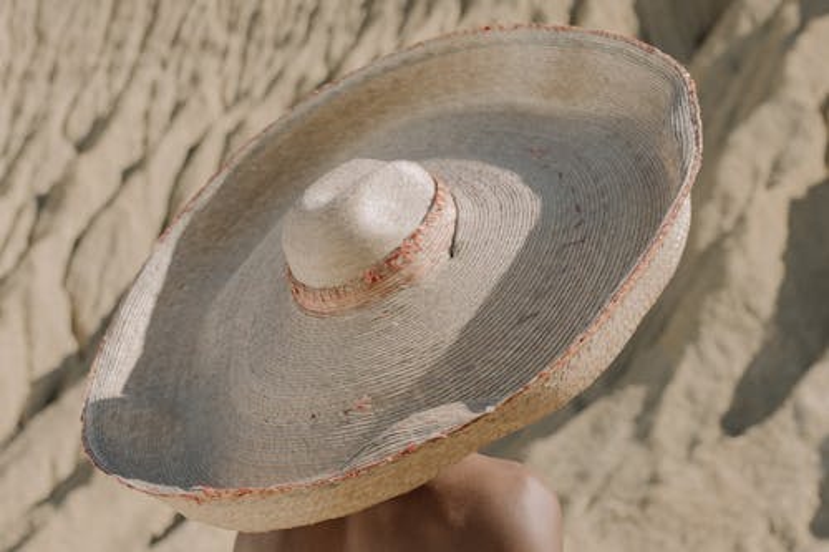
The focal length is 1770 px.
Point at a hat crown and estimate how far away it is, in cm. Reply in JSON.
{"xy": [353, 219], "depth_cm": 166.8}
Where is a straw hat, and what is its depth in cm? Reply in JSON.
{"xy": [397, 276], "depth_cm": 168.6}
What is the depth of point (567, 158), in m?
1.807
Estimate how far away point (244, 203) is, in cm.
206.8
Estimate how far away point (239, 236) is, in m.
2.043
